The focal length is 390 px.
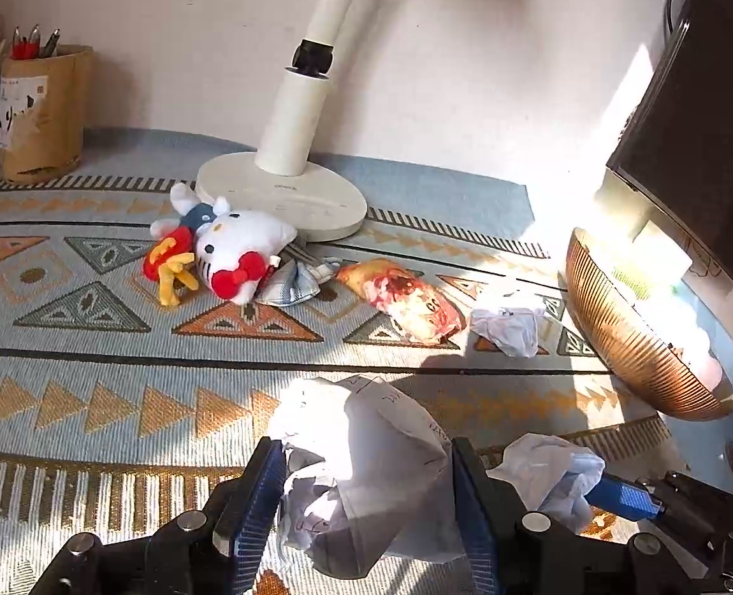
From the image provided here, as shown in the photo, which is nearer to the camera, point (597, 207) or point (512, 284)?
point (512, 284)

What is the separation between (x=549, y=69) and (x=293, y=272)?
42.3 cm

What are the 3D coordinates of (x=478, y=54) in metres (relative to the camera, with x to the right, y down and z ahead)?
(0.127, -0.284, 0.377)

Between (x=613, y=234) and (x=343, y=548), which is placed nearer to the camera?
(x=343, y=548)

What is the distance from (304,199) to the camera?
324 millimetres

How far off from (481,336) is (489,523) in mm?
223

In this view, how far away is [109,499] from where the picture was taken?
0.369 ft

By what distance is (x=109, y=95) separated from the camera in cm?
30.5

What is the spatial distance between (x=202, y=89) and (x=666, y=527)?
498 millimetres

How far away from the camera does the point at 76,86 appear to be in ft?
0.758

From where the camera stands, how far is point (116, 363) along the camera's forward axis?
16.1 centimetres

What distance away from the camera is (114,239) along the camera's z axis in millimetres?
229

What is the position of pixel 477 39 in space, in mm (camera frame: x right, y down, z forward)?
(124, -299, 364)

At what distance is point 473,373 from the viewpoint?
0.816 feet

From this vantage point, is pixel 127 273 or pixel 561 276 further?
pixel 561 276

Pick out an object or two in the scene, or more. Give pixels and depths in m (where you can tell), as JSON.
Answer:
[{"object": "copper ribbed bowl", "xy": [628, 334], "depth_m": 0.256}, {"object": "dark monitor", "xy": [730, 111]}, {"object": "white plush toy", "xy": [232, 255], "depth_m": 0.203}, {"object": "crumpled white paper ball", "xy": [366, 481], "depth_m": 0.082}, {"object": "orange snack packet", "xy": [405, 299], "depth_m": 0.250}]

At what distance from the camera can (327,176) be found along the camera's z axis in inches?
14.85

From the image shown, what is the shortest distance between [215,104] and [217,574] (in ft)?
1.358
